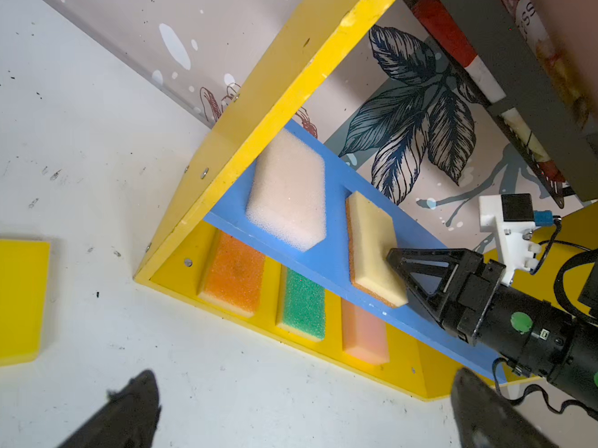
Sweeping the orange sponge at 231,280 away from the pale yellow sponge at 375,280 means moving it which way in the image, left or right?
left
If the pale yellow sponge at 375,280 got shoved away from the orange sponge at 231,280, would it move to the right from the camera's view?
yes
